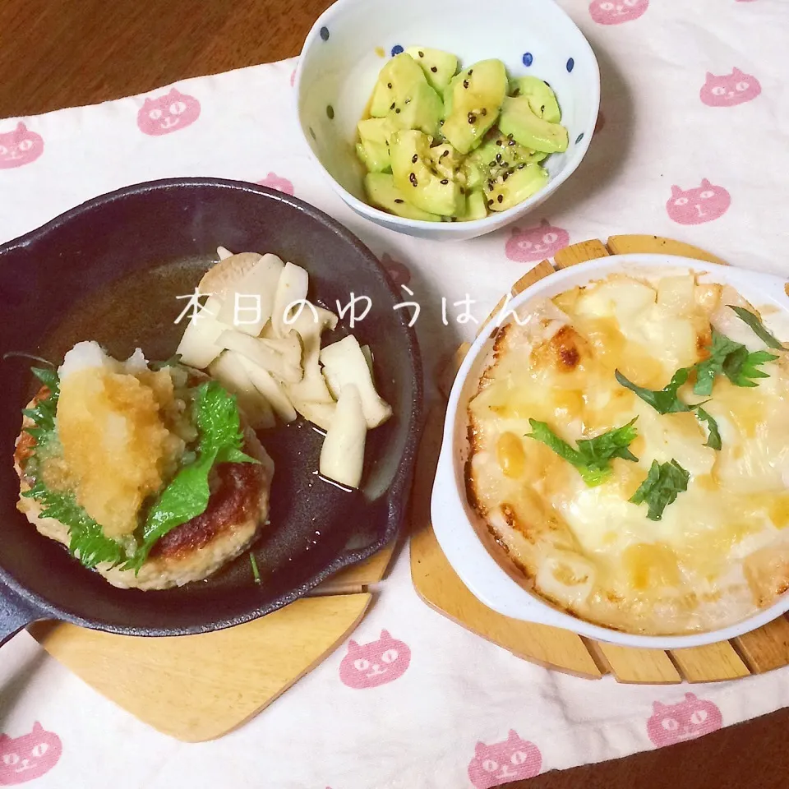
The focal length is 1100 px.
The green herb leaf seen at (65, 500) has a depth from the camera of 40.4 centimeters.
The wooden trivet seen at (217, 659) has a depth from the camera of 42.1 centimeters.
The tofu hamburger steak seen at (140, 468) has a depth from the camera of 38.9 centimeters.
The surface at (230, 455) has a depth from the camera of 41.1 centimeters.
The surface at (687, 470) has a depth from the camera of 38.1 centimeters.
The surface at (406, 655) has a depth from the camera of 43.0 centimeters.
